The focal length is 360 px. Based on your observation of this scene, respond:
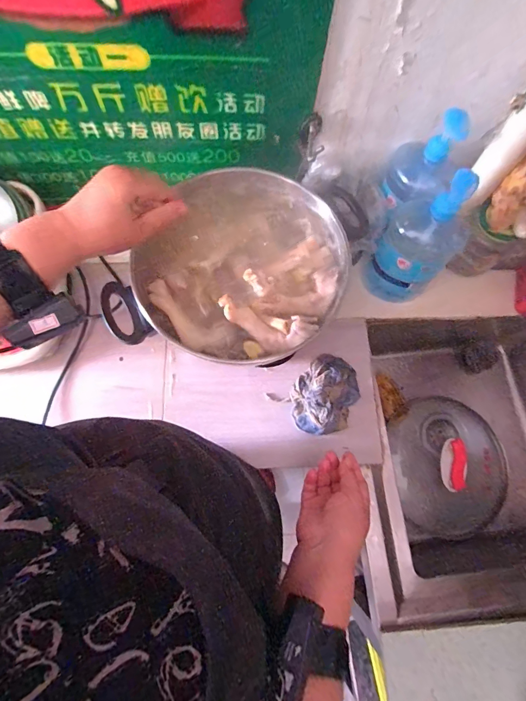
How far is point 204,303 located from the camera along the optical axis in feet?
1.814

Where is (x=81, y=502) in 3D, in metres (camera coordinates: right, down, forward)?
(-0.114, 0.095, 0.228)

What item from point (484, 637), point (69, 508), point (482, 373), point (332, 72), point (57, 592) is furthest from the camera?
point (482, 373)

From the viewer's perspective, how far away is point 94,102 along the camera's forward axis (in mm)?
532

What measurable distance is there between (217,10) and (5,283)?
0.390 m

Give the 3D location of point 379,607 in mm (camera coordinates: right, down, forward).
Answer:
(189, 419, 592)

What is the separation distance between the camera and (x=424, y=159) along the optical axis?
58.5 centimetres

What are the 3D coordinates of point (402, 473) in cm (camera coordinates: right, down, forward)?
(36.9, 32.5, 95.8)

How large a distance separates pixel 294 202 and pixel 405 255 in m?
0.203

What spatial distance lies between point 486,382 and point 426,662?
0.624 metres

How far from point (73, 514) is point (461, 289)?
770 millimetres

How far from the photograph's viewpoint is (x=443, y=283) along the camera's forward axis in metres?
0.741

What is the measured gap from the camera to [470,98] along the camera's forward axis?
53.8 centimetres

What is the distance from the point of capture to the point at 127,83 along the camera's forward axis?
1.657 feet

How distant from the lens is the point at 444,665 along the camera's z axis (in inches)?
21.44

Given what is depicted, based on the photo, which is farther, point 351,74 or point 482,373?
point 482,373

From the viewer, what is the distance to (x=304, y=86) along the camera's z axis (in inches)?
20.35

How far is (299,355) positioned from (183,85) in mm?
455

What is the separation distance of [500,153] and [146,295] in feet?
1.847

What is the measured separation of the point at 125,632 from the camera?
18.5 cm

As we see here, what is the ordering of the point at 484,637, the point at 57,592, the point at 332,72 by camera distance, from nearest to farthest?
the point at 57,592 → the point at 332,72 → the point at 484,637

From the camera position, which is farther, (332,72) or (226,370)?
(226,370)

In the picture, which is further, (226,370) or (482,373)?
(482,373)
